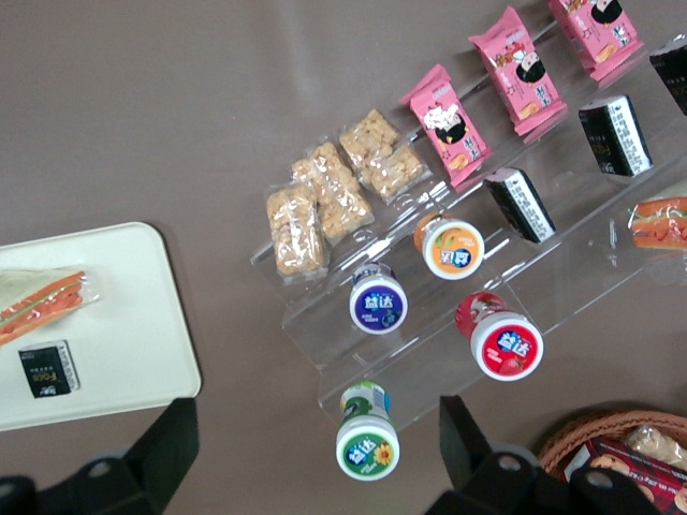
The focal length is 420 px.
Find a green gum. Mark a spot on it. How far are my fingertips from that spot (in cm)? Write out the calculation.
Where the fingertips would meet: pixel (322, 400), depth ≈ 15.5 cm
Green gum: pixel (367, 440), depth ≈ 35.0 cm
Ahead = object depth - fingertip depth = 35.0 - 15.5 = 19.5 cm
Right of the fingertips ≈ 2.6 cm
Down from the fingertips ≈ 10.2 cm
Total distance = √(ahead² + right² + down²) = √(19.5² + 2.6² + 10.2²) = 22.2 cm
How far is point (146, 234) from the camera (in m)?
0.550
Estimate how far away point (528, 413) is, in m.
0.599
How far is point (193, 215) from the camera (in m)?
0.548
